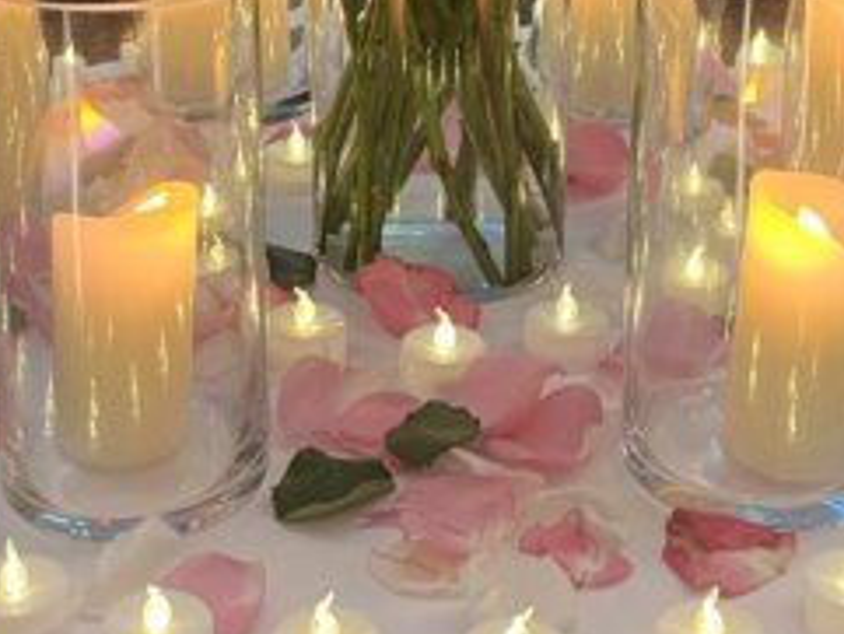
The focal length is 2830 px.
Can you tell how far the white pillar candle near 803,331 is from the camera in centimeters?
roughly 100.0 cm
Please compute the straight-line distance between the white pillar candle near 803,331 and the glass cylinder candle holder near 124,222. Measure in centimeters.
roughly 24.3 cm
I'd like to know which is nearer the camera: the glass cylinder candle holder near 124,222 or the spot at 351,236.
the glass cylinder candle holder near 124,222
How far back from the lens is the spot at 793,621 in centimeters?
roughly 95.9 cm
Depth reading at the spot at 299,523 in centimeters?
roughly 101.3 cm
How far back from the lens is the spot at 527,527 in centimeters?
roughly 100.7 cm
